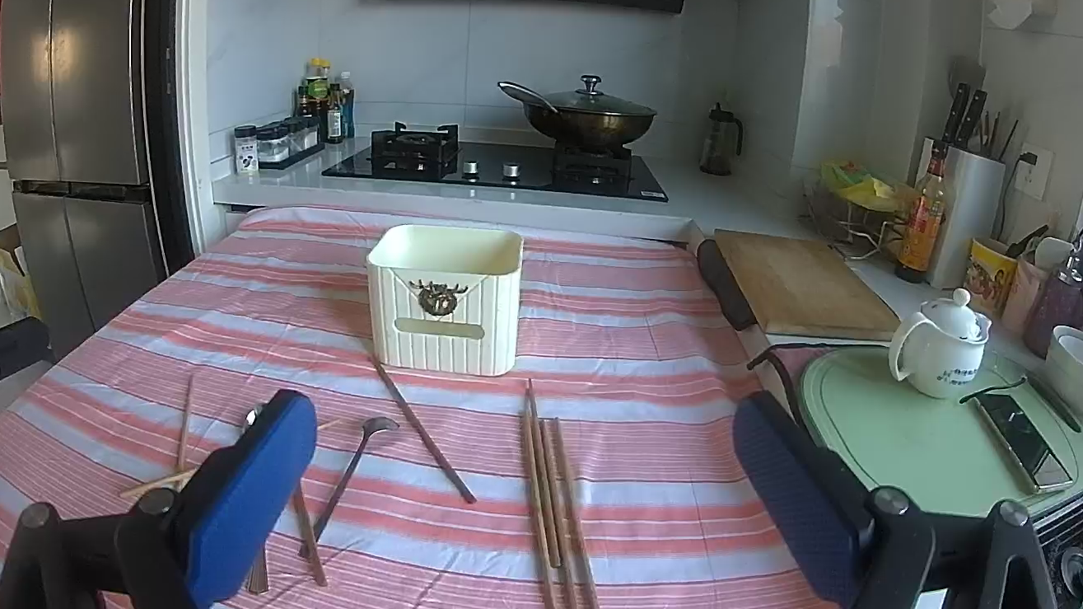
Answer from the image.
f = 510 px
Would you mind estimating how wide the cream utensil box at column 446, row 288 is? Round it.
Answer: Around 16 centimetres across.
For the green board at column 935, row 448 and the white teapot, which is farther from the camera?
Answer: the white teapot
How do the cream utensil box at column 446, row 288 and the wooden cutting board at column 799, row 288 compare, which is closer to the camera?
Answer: The nearer one is the cream utensil box.
